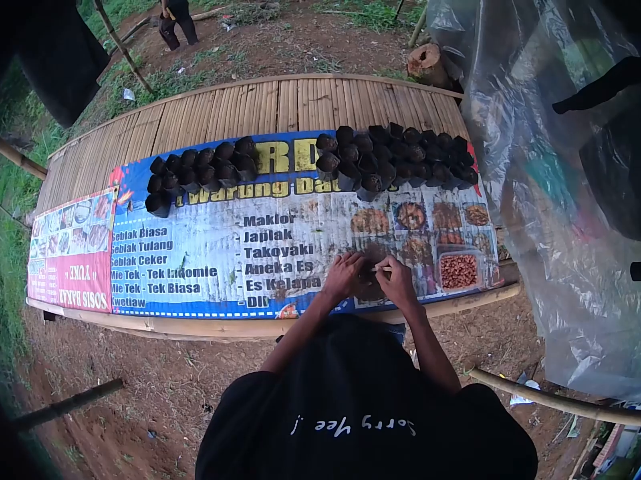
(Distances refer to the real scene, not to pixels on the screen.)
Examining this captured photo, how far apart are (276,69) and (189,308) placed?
229.0 cm

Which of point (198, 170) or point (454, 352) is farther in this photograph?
point (454, 352)

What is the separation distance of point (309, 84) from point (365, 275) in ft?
2.348

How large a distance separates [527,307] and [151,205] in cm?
249.6

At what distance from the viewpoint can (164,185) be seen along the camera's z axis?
64.3cm

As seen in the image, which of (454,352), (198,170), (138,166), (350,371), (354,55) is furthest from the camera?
(354,55)

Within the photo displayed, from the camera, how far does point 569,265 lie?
0.640 meters

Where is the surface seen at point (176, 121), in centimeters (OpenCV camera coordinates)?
(-56.6, -45.1, 75.1)

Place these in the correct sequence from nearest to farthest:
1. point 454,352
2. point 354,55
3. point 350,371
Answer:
1. point 350,371
2. point 454,352
3. point 354,55

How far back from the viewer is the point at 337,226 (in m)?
0.688

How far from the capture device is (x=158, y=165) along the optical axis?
0.644 metres

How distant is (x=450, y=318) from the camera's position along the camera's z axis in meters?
1.425

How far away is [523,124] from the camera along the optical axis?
672 millimetres

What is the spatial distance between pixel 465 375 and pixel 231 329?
1614 millimetres

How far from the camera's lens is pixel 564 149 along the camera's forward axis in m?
0.659

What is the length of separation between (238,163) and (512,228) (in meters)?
1.188

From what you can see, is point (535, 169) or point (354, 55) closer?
point (535, 169)

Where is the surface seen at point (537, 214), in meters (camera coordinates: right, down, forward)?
(0.956, -0.117, 0.772)

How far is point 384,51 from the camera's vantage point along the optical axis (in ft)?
7.148

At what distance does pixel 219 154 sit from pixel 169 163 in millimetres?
189

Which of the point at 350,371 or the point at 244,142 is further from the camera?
the point at 244,142

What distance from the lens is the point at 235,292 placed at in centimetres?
64.8

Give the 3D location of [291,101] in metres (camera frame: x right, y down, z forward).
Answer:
(-0.114, -0.492, 0.770)
